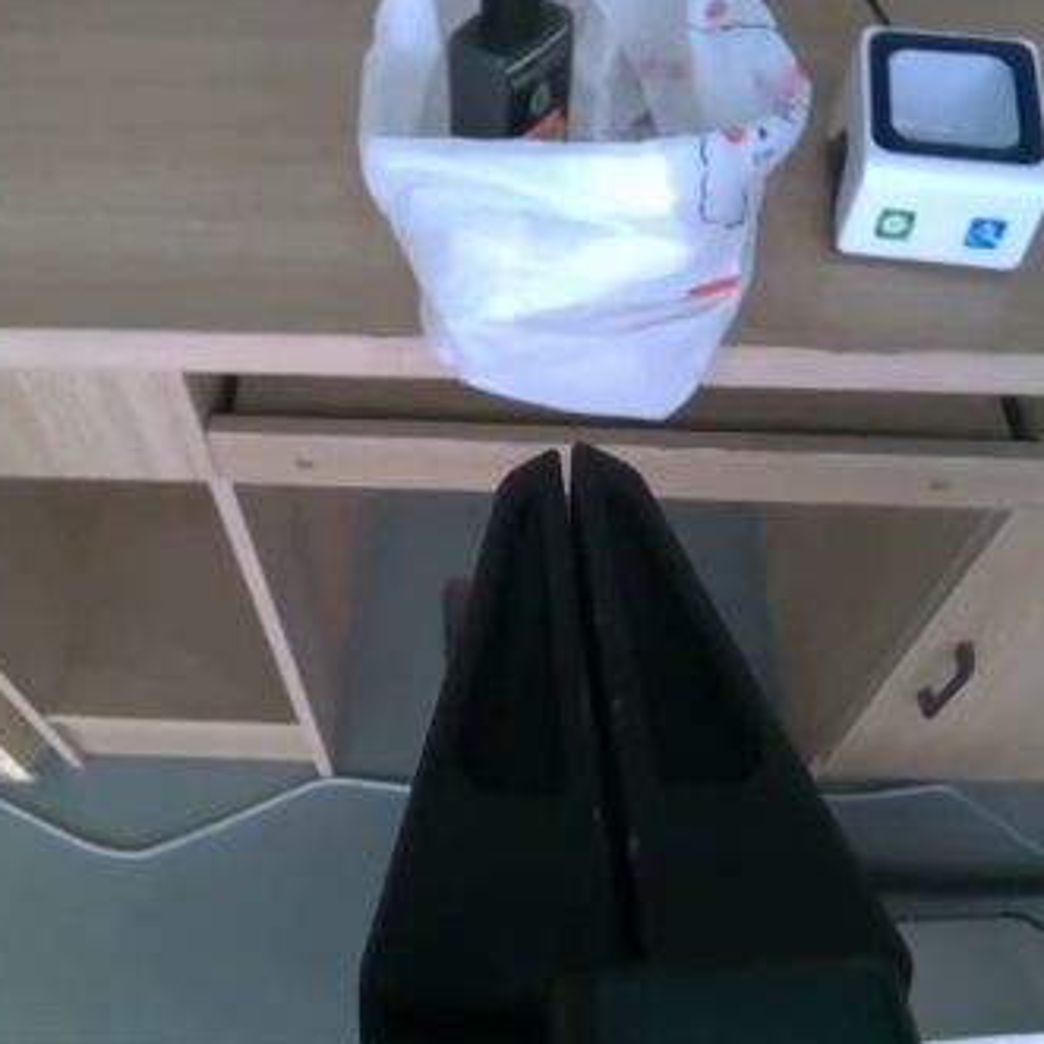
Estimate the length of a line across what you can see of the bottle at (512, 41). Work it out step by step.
True size: about 6.4 cm
Opposite edges: (449, 41), (572, 41)
Size in pixels = 572 - 449 = 123 px
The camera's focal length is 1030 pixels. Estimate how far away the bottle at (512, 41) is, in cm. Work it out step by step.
Distance = focal length * true size / size in pixels = 1030 * 6.4 / 123 = 53.6 cm
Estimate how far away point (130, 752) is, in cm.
115.5
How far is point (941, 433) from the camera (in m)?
0.640
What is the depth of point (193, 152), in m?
0.615
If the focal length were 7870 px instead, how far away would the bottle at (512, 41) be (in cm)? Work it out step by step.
Distance = focal length * true size / size in pixels = 7870 * 6.4 / 123 = 409.5 cm
